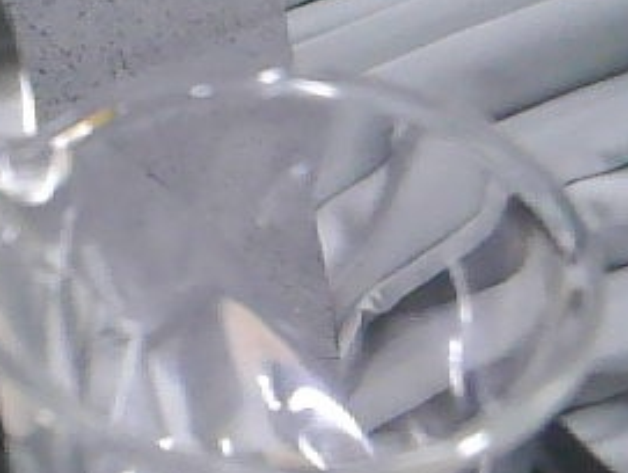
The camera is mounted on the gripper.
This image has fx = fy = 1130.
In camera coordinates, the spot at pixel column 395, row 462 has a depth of 9.1 centimeters.
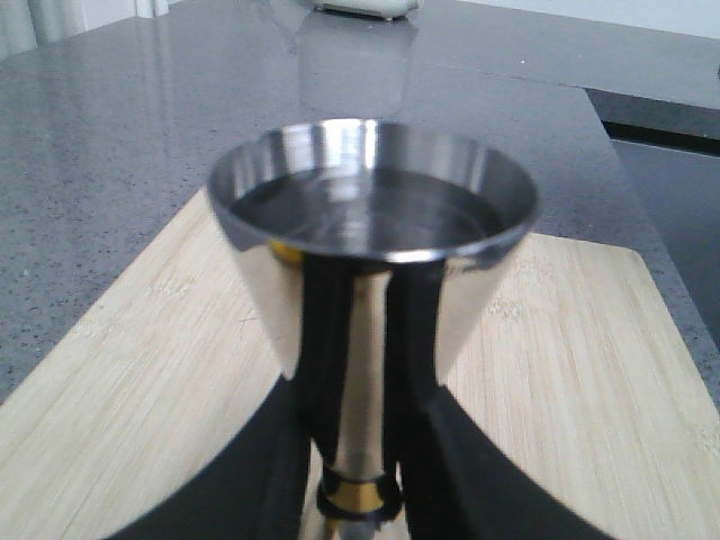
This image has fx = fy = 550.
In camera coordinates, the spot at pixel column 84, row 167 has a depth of 40.3 centimeters.
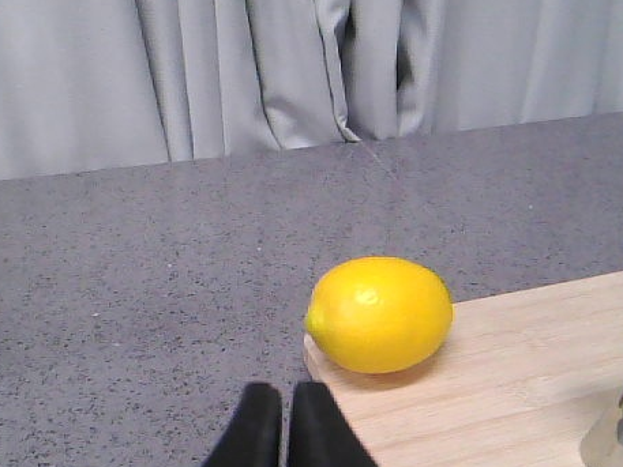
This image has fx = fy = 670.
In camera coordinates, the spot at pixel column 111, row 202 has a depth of 60.9 centimeters.
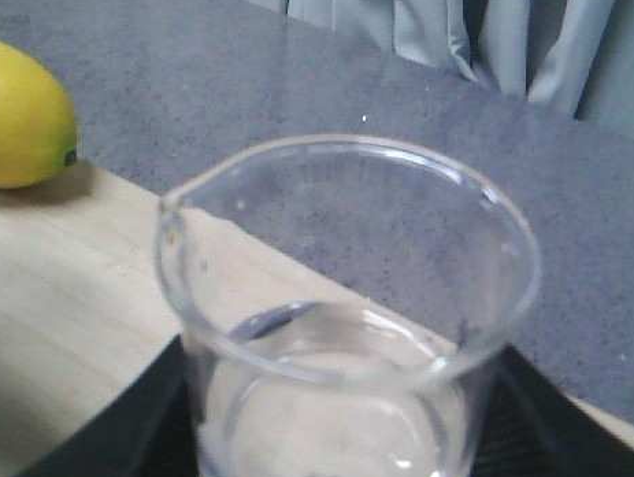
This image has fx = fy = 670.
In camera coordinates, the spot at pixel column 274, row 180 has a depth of 11.7 centimeters.
